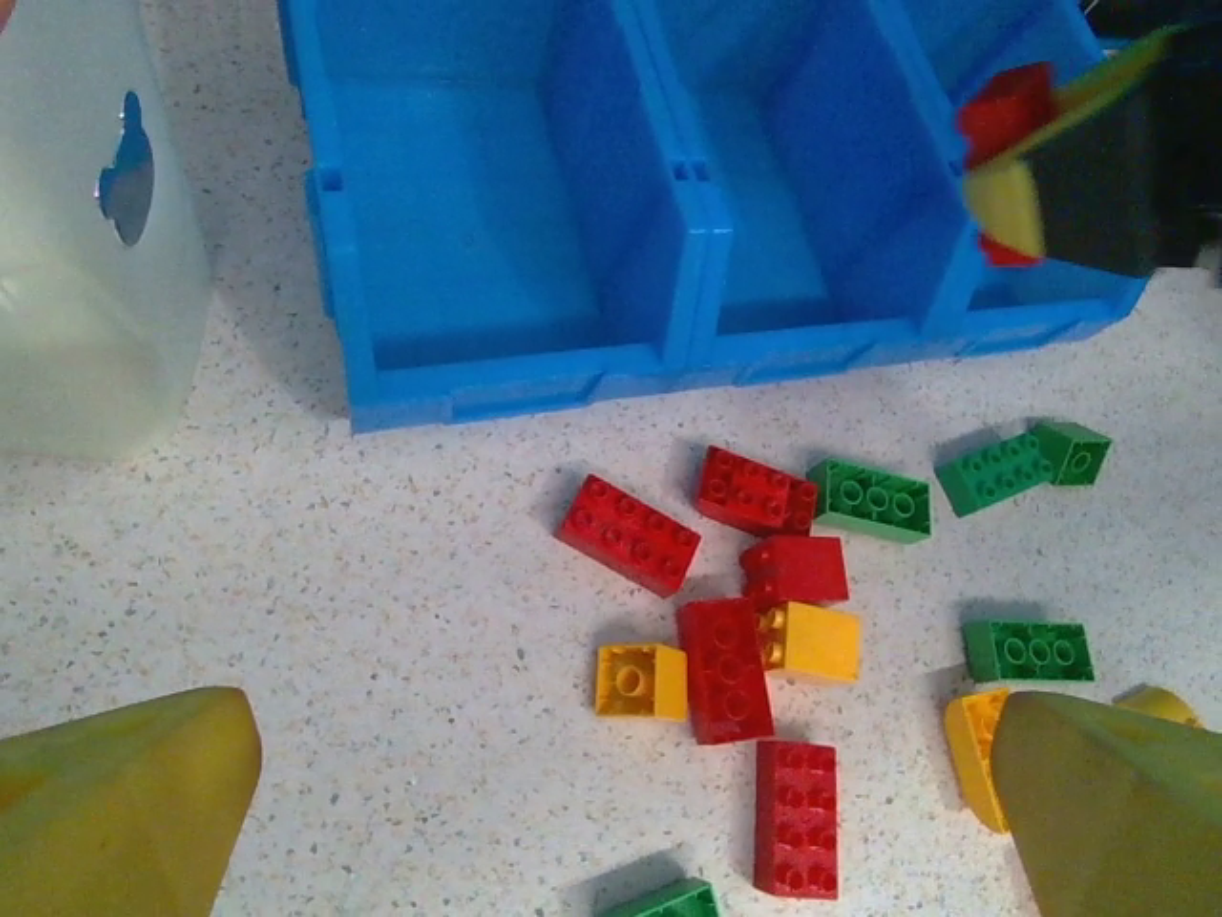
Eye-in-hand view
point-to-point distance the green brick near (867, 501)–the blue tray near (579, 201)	22.6 cm.
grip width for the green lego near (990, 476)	3.1 cm.
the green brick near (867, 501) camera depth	39.5 cm.
